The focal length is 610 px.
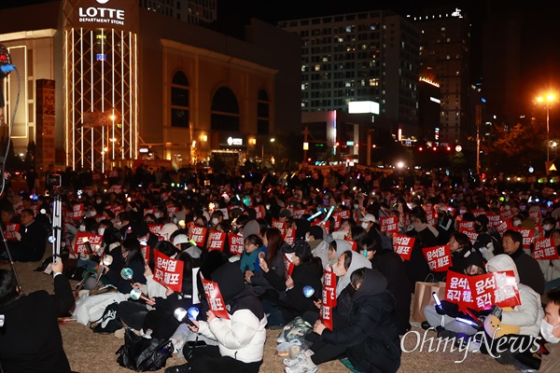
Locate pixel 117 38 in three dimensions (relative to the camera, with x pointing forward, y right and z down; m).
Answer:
(47.41, -12.76, -11.59)

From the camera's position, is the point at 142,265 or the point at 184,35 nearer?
the point at 142,265

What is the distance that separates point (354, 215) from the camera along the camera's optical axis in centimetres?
1580

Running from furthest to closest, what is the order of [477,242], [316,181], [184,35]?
[184,35], [316,181], [477,242]

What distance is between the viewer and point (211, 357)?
6.02m

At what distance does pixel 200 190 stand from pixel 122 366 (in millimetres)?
14688

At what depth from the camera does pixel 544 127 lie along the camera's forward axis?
38938 millimetres

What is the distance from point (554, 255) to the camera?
34.4 feet

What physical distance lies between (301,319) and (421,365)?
5.13 feet

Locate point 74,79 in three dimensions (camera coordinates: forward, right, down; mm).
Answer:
(46531, -15821, -8215)

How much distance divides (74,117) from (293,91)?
3043 cm

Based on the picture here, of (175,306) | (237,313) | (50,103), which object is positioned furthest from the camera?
(50,103)

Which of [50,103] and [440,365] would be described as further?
[50,103]

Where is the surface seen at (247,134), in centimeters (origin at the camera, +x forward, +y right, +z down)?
(6238, -332, -534)

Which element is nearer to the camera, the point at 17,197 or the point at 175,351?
the point at 175,351

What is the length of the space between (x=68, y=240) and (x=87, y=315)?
18.2 feet

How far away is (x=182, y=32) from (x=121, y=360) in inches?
1969

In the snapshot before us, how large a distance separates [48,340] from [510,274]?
4.92 m

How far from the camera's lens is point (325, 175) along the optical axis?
124 ft

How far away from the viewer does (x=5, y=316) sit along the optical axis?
4.72 metres

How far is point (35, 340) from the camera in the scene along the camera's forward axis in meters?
4.79

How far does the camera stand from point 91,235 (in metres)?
11.0

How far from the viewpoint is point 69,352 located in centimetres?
759
